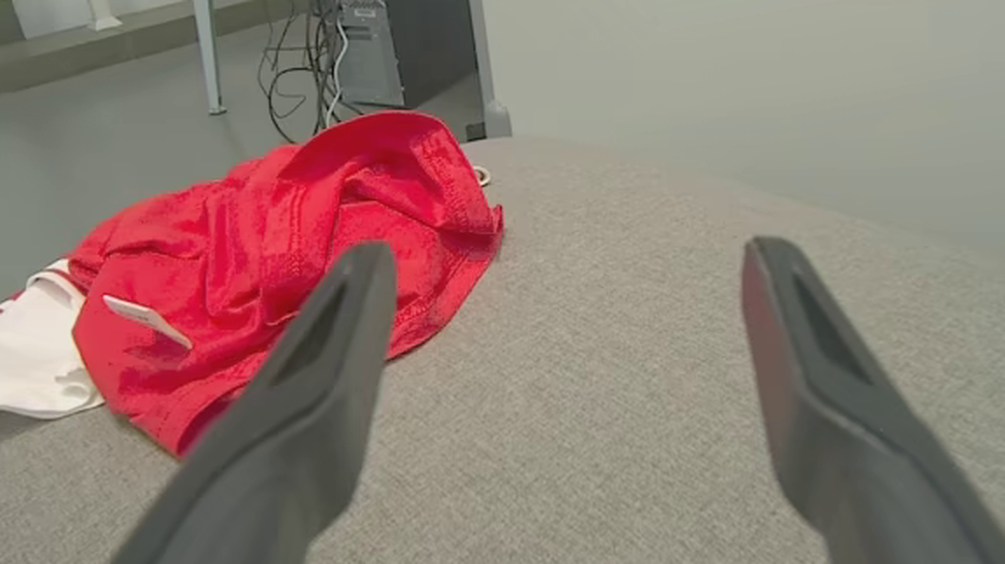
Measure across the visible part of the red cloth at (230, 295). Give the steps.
Real size ~ 18.3 cm
Edge pixels: (84, 362), (476, 185)
Size in pixels = sqrt((476 - 84)**2 + (362 - 185)**2) = 430 px
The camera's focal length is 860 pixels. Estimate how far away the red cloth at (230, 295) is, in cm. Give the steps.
Depth = focal length * real size / size in pixels = 860 * 18.3 / 430 = 36.6 cm
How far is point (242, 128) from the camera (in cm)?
178.0
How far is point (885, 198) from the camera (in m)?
0.73
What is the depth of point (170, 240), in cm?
41.1
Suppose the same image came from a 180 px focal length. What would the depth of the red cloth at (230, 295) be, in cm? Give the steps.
Depth = focal length * real size / size in pixels = 180 * 18.3 / 430 = 7.7 cm
